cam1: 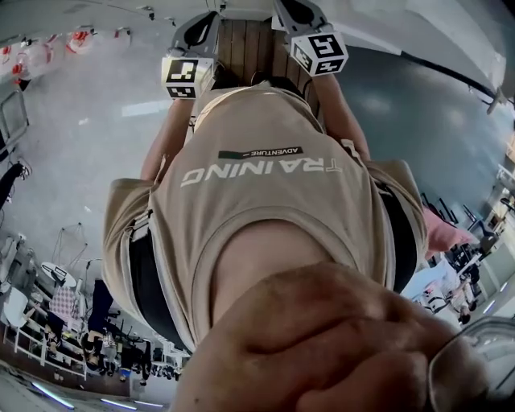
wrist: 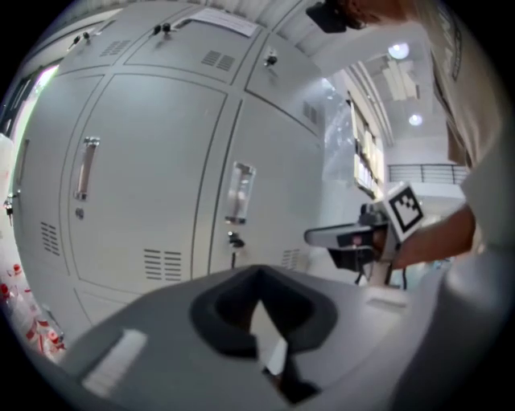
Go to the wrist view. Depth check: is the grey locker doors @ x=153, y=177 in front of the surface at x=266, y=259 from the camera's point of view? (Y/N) Y.
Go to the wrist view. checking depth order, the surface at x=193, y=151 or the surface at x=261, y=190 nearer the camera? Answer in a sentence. The surface at x=193, y=151 is in front.
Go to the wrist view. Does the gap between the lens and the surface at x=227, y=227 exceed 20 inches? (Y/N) N.
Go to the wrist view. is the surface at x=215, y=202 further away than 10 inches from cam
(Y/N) N.
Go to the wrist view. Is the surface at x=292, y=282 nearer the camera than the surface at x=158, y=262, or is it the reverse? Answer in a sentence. The closer one is the surface at x=292, y=282.
